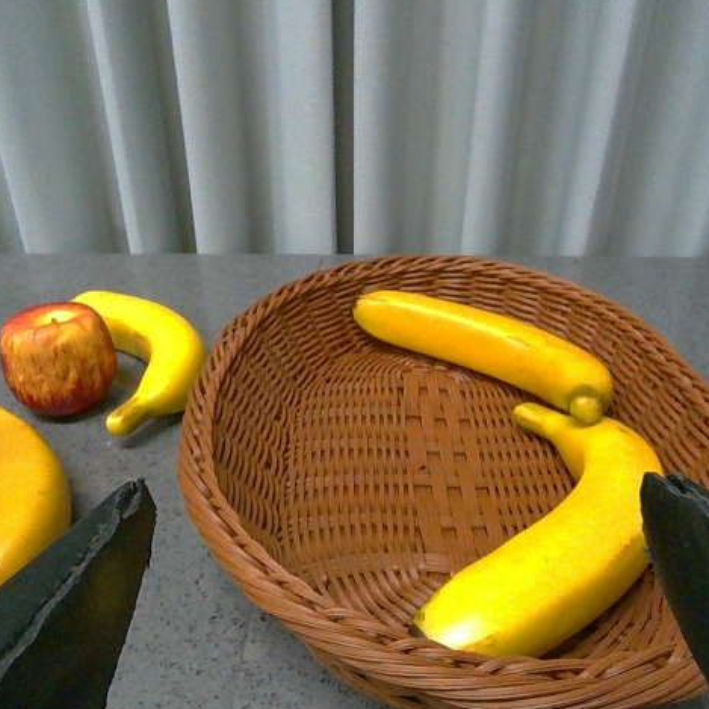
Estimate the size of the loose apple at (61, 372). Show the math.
Real span ≈ 7.3 cm
Edge pixels: (45, 305), (72, 415)
Apparent span = sqrt((72 - 45)^2 + (415 - 305)^2) = 113 px
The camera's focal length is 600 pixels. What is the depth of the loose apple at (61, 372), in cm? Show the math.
Distance from the camera = focal length * real span / apparent span = 600 * 7.3 / 113 = 38.8 cm
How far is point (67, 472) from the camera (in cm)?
34.5
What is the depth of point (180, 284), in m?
0.582
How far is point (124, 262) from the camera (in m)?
0.637
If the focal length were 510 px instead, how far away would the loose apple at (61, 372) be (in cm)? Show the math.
Distance from the camera = focal length * real span / apparent span = 510 * 7.3 / 113 = 32.9 cm
